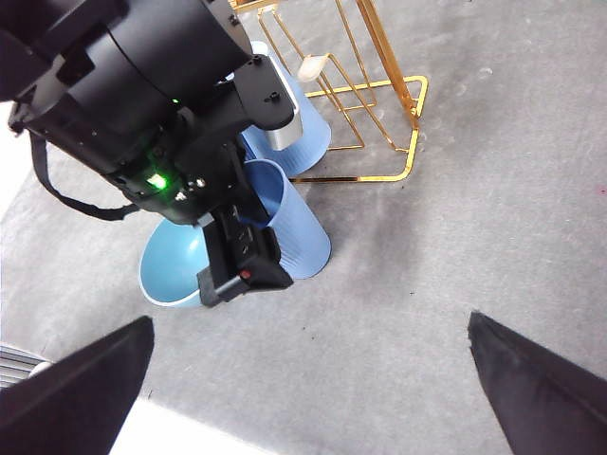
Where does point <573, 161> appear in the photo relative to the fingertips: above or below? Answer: In the photo, point <573, 161> is above the fingertips.
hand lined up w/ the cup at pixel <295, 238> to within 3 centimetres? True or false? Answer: False.
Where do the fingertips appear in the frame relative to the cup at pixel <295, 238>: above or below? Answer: In the frame, the fingertips are below the cup at pixel <295, 238>.
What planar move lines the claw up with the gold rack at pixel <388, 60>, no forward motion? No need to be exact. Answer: Right: 6 centimetres, then up: 7 centimetres.
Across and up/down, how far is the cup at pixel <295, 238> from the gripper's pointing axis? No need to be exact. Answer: Left: 1 centimetre, then down: 6 centimetres.
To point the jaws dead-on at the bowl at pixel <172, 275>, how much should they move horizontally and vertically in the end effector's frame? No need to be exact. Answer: Left: 15 centimetres, then down: 15 centimetres.
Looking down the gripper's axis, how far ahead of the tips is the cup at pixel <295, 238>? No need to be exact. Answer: 22 centimetres.
